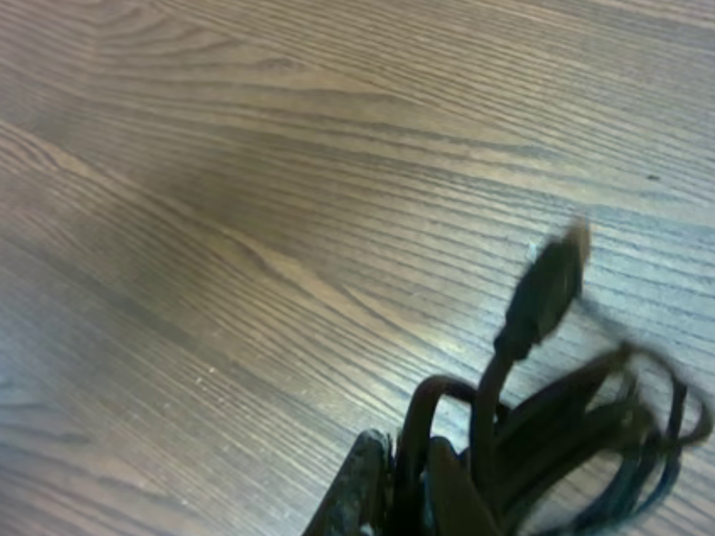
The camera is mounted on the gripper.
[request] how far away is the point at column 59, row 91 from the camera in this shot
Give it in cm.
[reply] 44.4 cm.
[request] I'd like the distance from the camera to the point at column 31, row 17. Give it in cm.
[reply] The depth is 47.0 cm.
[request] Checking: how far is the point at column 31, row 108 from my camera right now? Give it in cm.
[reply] Looks like 45.2 cm.
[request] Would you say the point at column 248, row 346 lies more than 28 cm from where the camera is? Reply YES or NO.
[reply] YES
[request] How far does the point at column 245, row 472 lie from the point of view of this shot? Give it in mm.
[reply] About 336 mm from the camera.
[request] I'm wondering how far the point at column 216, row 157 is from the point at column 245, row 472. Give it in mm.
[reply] About 204 mm.
